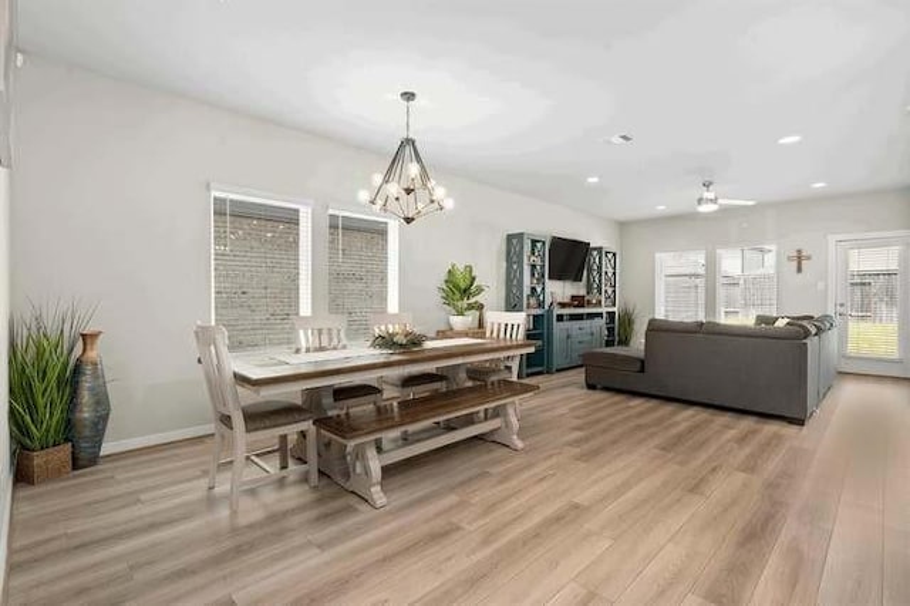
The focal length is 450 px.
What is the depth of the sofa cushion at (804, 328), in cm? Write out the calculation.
Edges: (791, 320), (815, 335)
Physical size ≈ 27.6 cm
Size in pixels = √((815 − 791)² + (335 − 320)²) = 28 px
Distance = focal length × physical size ÷ size in pixels = 450 × 27.6 ÷ 28 = 443.6 cm
